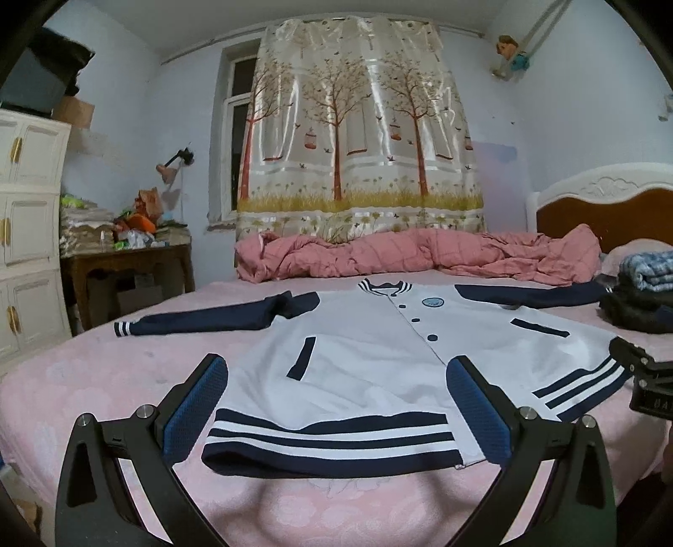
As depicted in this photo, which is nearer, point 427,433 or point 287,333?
point 427,433

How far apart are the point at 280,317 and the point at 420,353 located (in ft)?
1.049

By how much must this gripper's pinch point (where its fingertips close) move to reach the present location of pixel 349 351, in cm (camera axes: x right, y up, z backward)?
(2.2, -7.0, -24.4)

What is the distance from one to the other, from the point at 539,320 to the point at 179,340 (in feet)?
2.302

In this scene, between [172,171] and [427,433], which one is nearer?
[427,433]

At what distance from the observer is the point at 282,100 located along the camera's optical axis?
127.7 centimetres

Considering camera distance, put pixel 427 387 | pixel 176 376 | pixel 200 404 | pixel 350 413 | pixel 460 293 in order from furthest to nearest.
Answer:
1. pixel 460 293
2. pixel 176 376
3. pixel 427 387
4. pixel 350 413
5. pixel 200 404

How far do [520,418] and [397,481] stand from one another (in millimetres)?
131

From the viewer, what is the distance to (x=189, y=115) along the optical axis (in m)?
1.403

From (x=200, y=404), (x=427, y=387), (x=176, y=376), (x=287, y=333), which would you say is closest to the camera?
(x=200, y=404)

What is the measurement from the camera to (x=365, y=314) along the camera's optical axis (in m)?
0.573

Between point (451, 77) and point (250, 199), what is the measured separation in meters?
1.616

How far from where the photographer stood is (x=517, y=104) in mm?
1227

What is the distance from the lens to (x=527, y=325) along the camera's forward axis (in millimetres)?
380

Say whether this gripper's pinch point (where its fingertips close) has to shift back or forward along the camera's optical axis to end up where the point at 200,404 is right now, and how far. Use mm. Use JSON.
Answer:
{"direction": "back", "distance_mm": 51}

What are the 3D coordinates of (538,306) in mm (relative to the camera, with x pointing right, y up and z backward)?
(499, -62, -488)

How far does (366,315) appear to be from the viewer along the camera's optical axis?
565 millimetres

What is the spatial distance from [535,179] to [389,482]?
6.481ft

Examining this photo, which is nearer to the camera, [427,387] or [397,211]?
[427,387]

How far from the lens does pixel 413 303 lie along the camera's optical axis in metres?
0.642

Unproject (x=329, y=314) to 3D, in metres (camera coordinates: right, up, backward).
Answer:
(-0.011, -0.076, -0.584)

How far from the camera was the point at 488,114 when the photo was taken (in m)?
1.304

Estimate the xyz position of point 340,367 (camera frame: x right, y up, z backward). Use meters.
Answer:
(0.007, -0.114, -0.329)

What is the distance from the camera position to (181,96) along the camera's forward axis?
137.3 centimetres

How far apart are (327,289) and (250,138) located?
108.6 centimetres

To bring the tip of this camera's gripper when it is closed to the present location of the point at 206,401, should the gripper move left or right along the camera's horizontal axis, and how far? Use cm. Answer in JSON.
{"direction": "left", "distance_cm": 5.0}

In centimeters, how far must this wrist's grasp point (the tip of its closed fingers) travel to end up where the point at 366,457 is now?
10.1
